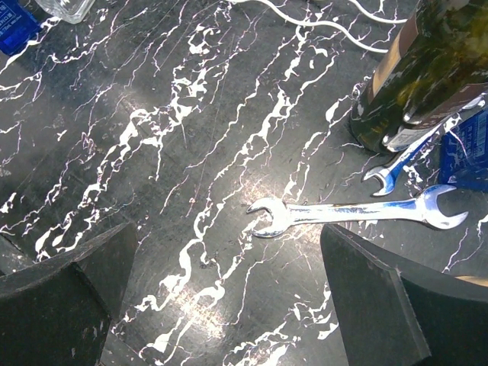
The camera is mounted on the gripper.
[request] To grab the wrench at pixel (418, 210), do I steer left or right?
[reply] Right
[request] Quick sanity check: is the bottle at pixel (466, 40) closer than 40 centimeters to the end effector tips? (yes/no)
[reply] Yes
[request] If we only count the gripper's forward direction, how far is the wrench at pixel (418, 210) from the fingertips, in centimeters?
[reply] About 11.8 centimeters
